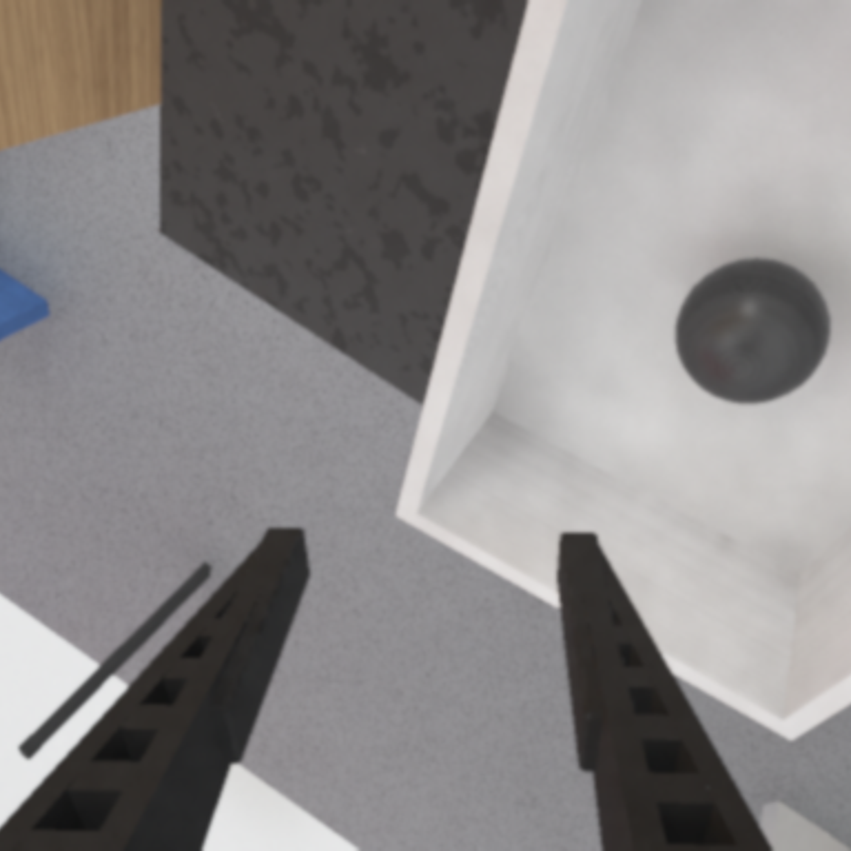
How far are you from the ball? Measure from the fingertips. (Unit: metres) 0.111 m.
Where does the bin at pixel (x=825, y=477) sit, left or right, with respect to the gripper? Right.
Looking at the image, how far left or right of the fingertips is the spot at pixel (x=814, y=25)? (Unit: metres) Right 0.090 m.
sideways + vertical offset from gripper axis to the spot at pixel (x=462, y=353)
(Unit: metres) Right 0.001 m and up 0.004 m.
How far ahead of the fingertips, in the direction they point, is the bin? (Unit: metres) 0.111 m.
From where this photo was taken, how far away is the spot at pixel (x=462, y=353)? (Unit: metres) 0.188 m.
